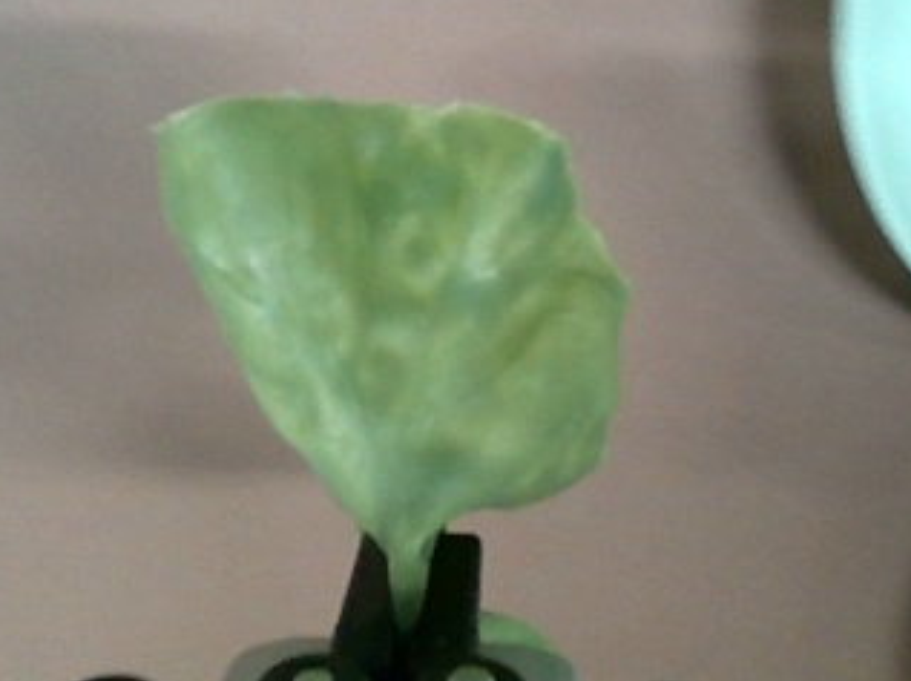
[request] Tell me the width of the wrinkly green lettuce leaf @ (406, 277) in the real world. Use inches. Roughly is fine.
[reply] about 2 in
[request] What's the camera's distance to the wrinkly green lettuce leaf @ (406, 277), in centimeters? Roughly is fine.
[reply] about 14 cm
